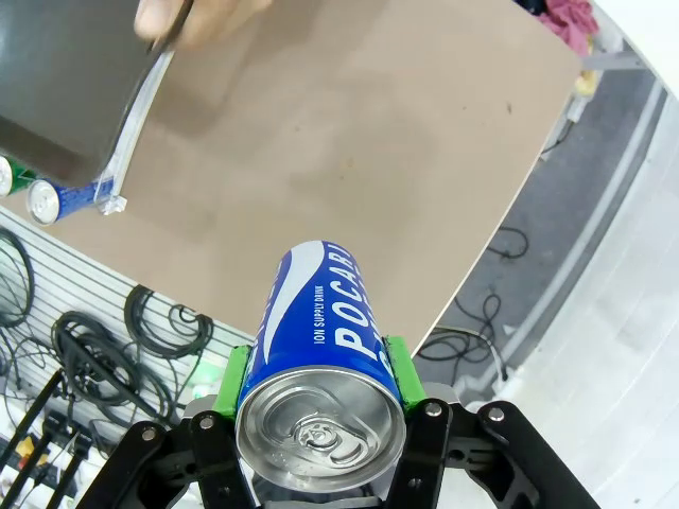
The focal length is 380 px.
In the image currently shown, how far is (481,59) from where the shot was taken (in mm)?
431

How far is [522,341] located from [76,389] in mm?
1748

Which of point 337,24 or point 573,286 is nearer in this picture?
point 337,24

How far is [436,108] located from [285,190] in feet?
0.718

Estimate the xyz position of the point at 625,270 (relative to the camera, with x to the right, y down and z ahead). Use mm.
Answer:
(1175, 32, 1285)

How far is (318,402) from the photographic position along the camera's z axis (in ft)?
0.342

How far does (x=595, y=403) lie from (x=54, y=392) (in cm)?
171.6

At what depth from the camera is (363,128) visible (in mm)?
458

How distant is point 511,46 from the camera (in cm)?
42.5

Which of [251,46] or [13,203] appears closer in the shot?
[251,46]

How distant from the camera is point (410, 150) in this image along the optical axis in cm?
47.1

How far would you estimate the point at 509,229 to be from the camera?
1.478 metres

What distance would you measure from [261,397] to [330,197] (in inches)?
15.90

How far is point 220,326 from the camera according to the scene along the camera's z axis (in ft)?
2.311

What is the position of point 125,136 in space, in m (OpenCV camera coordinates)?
(-0.279, -0.165, 0.432)

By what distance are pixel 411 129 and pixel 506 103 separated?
141 millimetres

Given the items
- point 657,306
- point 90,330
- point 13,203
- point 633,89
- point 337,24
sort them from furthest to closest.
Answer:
point 633,89
point 657,306
point 90,330
point 13,203
point 337,24

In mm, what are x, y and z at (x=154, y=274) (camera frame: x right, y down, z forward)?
(-266, 16, 512)

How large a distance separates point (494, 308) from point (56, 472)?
171.8 cm

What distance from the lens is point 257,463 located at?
10.5 cm

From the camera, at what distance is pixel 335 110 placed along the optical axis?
1.471 feet

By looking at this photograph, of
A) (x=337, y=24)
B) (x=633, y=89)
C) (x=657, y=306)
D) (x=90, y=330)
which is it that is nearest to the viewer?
(x=337, y=24)

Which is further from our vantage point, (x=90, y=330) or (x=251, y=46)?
(x=90, y=330)
